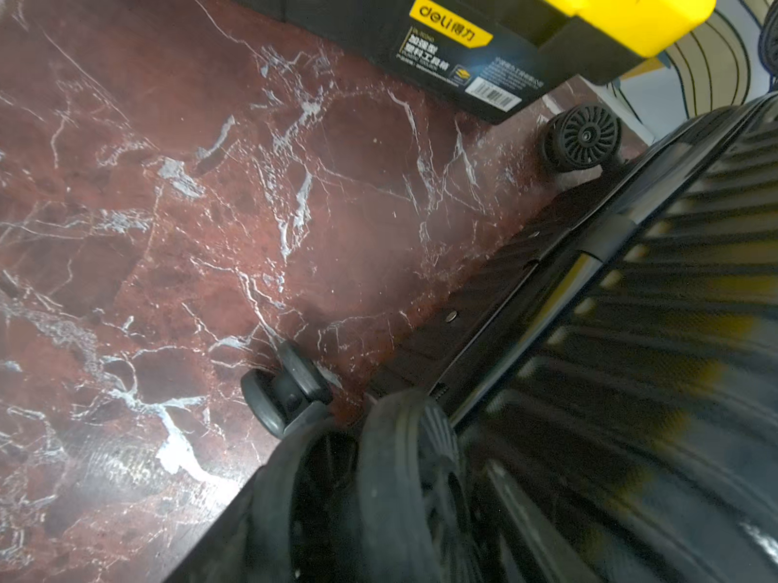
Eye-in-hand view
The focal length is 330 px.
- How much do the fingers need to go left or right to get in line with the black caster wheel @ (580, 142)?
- right by 18.8 centimeters
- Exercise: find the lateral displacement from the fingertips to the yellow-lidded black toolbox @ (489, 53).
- right by 7.7 centimeters
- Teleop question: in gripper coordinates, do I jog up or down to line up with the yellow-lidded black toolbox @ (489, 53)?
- up
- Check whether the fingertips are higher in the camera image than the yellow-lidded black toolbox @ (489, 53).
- no
